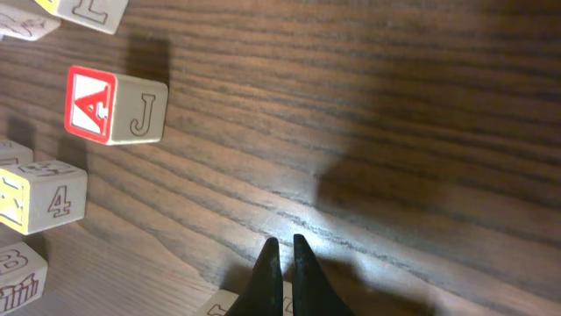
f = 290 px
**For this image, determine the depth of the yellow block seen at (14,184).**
Relative to the camera, the yellow block seen at (14,184) sits at a depth of 5.7 inches.

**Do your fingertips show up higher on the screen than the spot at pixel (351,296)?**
Yes.

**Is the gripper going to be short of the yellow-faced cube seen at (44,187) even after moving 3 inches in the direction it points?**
No

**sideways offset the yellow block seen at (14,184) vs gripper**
Taken left-right from the claw, the yellow block seen at (14,184) is located 5.4 inches to the left.

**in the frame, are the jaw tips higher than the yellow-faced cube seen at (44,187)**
No.

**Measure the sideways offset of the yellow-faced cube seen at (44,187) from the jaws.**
The side-to-side move that centers the gripper on the yellow-faced cube seen at (44,187) is 4.8 inches to the left.

